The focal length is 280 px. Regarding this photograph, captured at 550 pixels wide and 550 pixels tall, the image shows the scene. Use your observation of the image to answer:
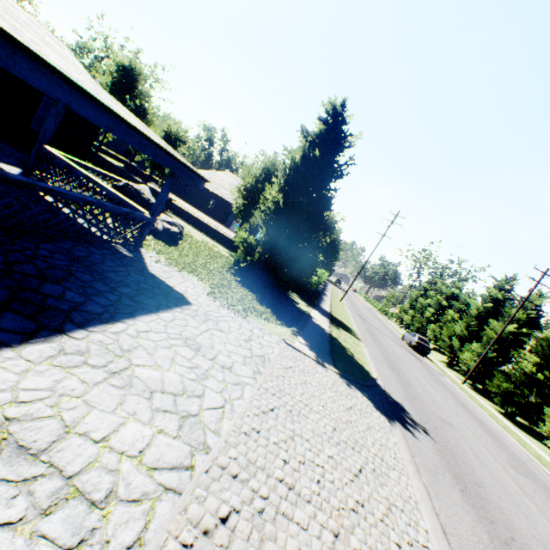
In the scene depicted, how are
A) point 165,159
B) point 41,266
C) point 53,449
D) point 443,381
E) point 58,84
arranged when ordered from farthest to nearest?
1. point 443,381
2. point 165,159
3. point 41,266
4. point 58,84
5. point 53,449

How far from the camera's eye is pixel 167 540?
223 centimetres

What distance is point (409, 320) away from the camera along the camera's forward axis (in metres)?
43.8

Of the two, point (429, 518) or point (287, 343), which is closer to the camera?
point (429, 518)

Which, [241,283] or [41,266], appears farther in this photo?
[241,283]

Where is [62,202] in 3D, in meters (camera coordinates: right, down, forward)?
(-6.66, -2.28, 8.62)

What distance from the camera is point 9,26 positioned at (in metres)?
3.73

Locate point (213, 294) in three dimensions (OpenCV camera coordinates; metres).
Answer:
(-1.94, 0.61, 8.69)

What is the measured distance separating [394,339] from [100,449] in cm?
2942

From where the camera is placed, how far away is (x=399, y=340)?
2988 cm

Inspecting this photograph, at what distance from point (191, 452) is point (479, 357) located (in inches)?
1122

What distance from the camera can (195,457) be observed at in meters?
3.07

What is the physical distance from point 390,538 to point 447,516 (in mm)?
2086

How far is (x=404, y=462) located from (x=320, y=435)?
227 centimetres

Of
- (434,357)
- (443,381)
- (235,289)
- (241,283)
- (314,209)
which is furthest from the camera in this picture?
(434,357)

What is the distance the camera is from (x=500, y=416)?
19.3m

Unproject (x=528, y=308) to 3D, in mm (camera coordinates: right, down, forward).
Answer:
(23784, 3190, 25844)

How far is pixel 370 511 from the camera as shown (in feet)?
12.1

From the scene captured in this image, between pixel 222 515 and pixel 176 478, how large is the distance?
0.56m

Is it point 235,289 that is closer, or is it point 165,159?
point 165,159

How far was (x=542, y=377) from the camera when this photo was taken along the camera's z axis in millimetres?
20203

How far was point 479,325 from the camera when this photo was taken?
1201 inches

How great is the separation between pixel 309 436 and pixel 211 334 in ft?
9.28
